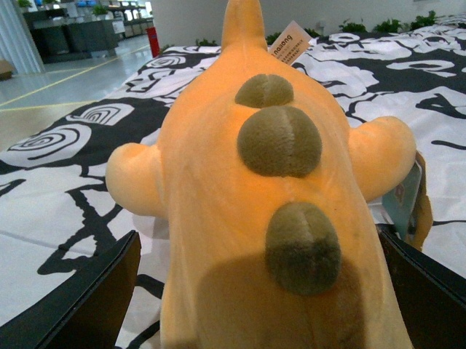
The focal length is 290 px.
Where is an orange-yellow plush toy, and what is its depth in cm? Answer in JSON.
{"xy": [259, 174], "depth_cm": 7.3}
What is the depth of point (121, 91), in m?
0.697
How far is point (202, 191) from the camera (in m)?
0.083
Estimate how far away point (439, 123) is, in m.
0.337
